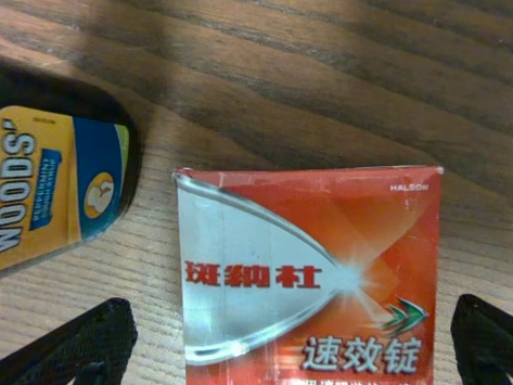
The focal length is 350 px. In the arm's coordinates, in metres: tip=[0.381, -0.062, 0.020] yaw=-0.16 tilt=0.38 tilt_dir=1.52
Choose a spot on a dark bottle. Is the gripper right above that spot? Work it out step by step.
Dark bottle: pixel (37, 150)
Where the gripper would land: (281, 314)
Error right in the picture ≈ -0.052 m
Error up in the picture ≈ 0.044 m
Picture right, in the arm's axes = (cos(yaw), sin(yaw)) = (cos(-0.16), sin(-0.16)) = (0.987, -0.159)
Picture up, in the arm's axes = (-sin(yaw), cos(yaw)) = (0.159, 0.987)
Move = error right * picture right + error up * picture up = -0.052 * (0.987, -0.159) + 0.044 * (0.159, 0.987) = (-0.044, 0.052) m
New position = tip + move = (0.381, -0.062) + (-0.044, 0.052) = (0.337, -0.010) m
Distance to move = sqrt((-0.044)^2 + 0.052^2) = 0.068 m
Lined up (within 0.02 m)? 0.068 >= 0.02, so no
